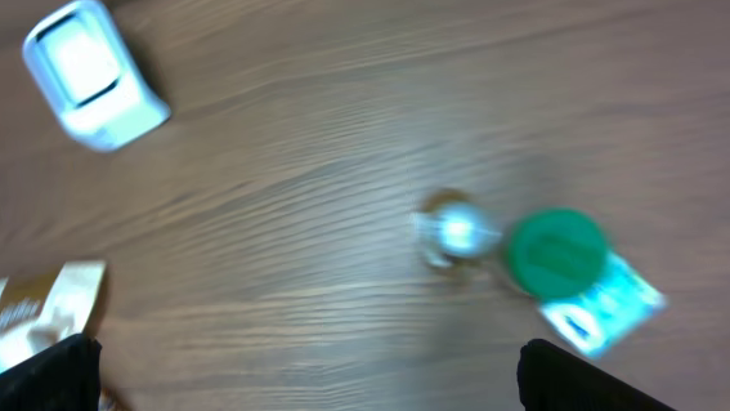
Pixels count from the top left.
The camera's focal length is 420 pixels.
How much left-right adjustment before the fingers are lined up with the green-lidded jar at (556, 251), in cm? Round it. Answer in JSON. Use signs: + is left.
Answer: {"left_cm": -16}
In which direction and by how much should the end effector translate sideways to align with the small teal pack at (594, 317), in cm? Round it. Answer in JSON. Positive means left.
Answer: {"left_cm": -21}
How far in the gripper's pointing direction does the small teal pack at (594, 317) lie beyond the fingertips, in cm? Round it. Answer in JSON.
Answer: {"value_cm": 19}
